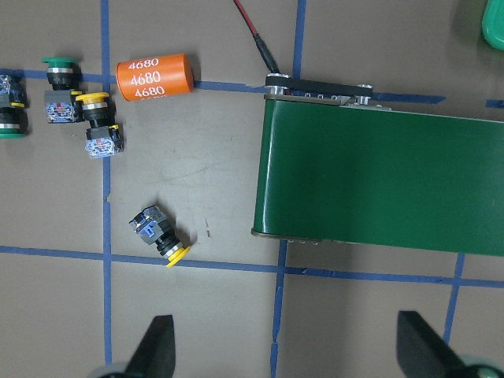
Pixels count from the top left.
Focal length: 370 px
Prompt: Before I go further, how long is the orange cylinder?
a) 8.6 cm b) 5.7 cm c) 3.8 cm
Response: a

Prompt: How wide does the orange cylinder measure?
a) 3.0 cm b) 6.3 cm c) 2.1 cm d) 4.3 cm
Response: d

